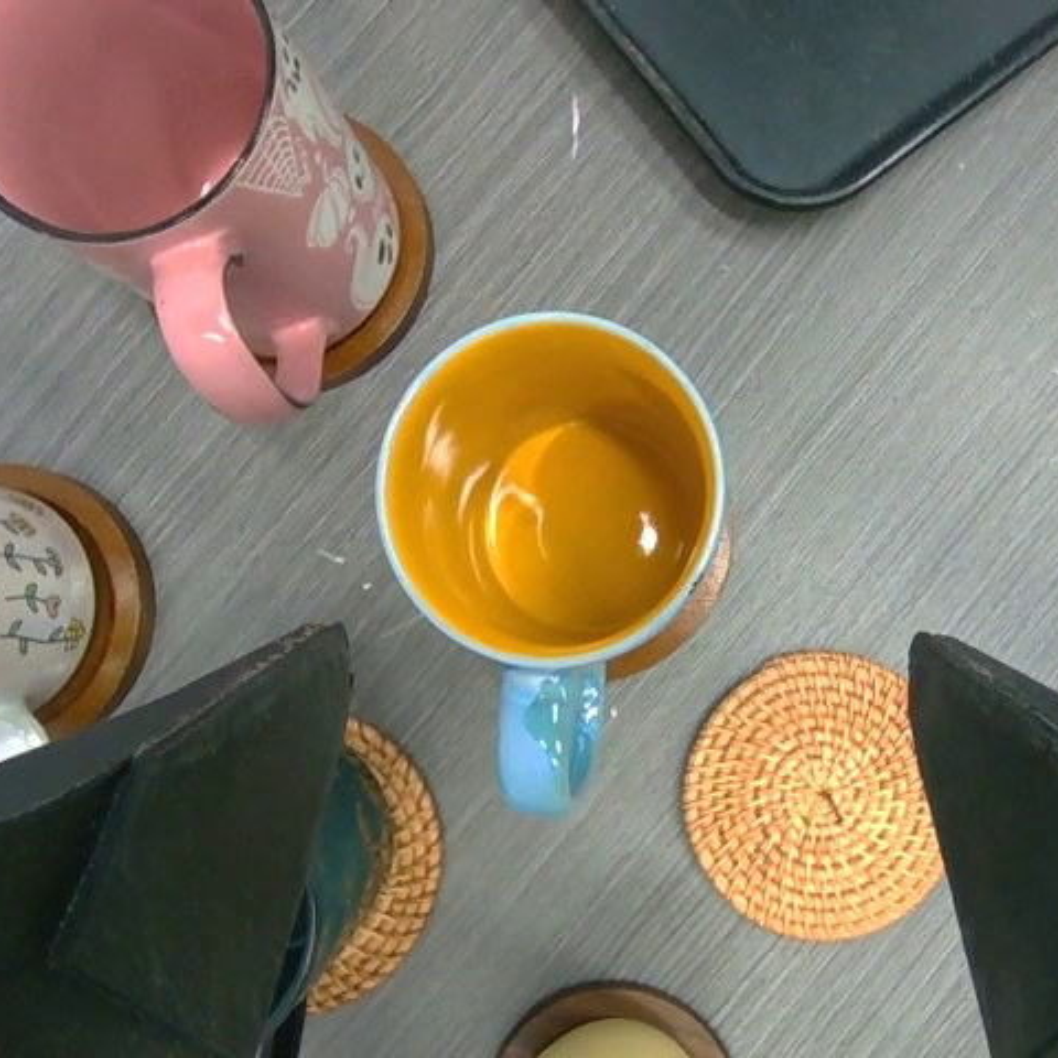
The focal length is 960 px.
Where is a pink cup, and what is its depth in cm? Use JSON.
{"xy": [157, 142], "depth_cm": 30.9}
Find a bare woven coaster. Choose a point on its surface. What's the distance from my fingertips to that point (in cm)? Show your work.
Where the fingertips would meet: pixel (624, 650), depth ≈ 14.9 cm
Bare woven coaster: pixel (801, 794), depth ≈ 33.4 cm
Forward = object depth - fingertip depth = 33.4 - 14.9 = 18.5 cm
Right of the fingertips ≈ 5.9 cm
Down from the fingertips ≈ 7.3 cm
Distance = √(forward² + right² + down²) = √(18.5² + 5.9² + 7.3²) = 20.7 cm
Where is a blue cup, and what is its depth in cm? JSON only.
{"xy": [547, 472], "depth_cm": 33.9}
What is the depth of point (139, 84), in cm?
28.9
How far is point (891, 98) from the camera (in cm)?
35.9
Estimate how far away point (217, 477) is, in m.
0.357
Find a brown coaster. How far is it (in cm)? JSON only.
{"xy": [391, 924], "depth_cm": 33.6}
